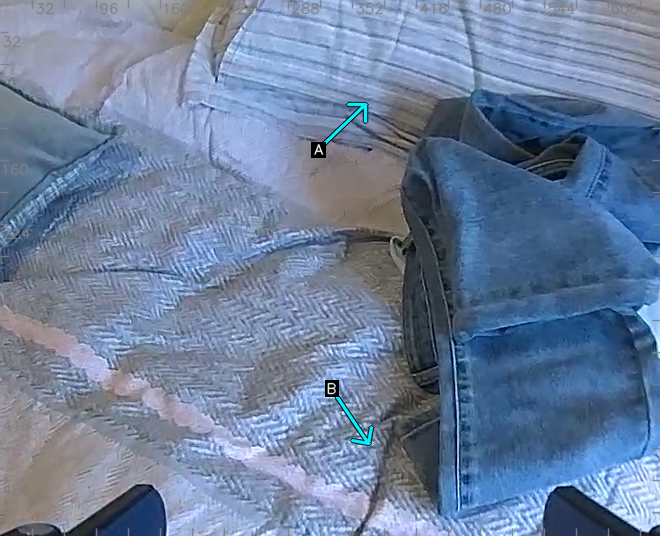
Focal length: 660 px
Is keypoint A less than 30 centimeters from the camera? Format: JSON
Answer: {"answer": false}
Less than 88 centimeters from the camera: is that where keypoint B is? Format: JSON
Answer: {"answer": true}
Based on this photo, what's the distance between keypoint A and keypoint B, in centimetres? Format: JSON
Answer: {"answer_cm": 41.4}
